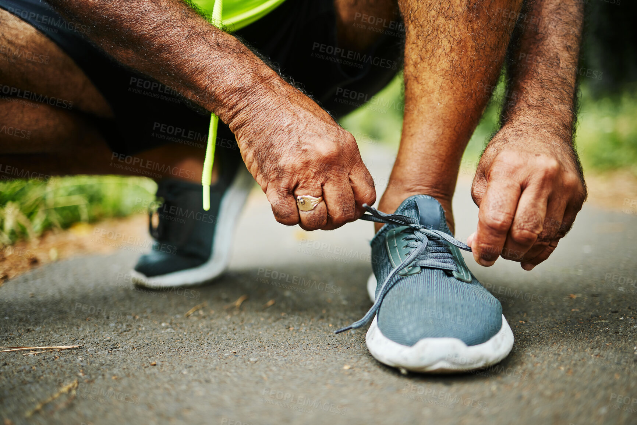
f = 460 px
Query: Let's figure out how wide the blue running shoe located at <428, 297> is.
(a) 6.3 centimetres (b) 12.2 centimetres
Result: (b)
Query: In the actual world, the white rubber sole located at <438, 349> is how far from the blue running shoe located at <428, 297>?
(a) 5.2 centimetres (b) 3.0 centimetres
Result: (a)
